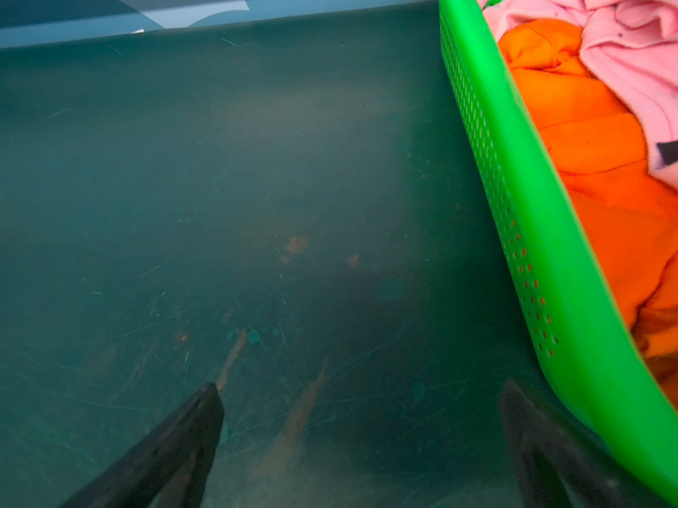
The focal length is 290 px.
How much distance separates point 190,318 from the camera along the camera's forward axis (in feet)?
0.603

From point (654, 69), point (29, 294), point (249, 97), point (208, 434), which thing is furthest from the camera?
point (249, 97)

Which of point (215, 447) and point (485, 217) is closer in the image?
point (215, 447)

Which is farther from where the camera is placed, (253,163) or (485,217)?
(253,163)

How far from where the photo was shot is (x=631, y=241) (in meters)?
0.127

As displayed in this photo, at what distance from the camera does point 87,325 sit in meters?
0.191

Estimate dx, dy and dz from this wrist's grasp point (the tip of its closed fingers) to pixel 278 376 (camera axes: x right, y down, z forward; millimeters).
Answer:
(-37, 17, 67)

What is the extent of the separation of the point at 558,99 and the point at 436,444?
0.191 metres

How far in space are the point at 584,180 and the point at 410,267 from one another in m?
0.102

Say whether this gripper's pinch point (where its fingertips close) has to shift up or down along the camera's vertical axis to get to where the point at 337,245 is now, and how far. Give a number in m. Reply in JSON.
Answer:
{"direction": "up", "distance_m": 0.052}

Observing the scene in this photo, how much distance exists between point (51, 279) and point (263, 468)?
192mm

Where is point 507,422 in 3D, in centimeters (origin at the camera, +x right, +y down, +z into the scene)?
(5.7, 5.3, 9.5)

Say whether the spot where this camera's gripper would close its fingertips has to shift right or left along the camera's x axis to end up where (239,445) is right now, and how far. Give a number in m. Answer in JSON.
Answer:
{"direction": "left", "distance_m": 0.054}

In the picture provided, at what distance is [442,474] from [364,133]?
21.5cm

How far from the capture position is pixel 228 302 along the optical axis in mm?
185

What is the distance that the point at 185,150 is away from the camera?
0.812 ft

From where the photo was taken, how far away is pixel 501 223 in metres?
0.153

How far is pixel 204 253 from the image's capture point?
20.2 centimetres

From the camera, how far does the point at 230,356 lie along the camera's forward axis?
17.1 cm

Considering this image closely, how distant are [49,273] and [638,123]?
0.375 meters

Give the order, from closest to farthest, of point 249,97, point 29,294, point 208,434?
1. point 208,434
2. point 29,294
3. point 249,97

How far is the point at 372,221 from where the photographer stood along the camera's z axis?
0.643 ft

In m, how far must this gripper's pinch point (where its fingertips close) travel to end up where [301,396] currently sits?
0.070

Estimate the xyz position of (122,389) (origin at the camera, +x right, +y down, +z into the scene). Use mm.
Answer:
(-121, 71, 172)

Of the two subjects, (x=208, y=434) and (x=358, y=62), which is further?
(x=358, y=62)

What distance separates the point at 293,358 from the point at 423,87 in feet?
0.767

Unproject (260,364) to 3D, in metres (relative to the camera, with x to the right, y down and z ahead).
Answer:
(-0.044, 0.058, 0.167)
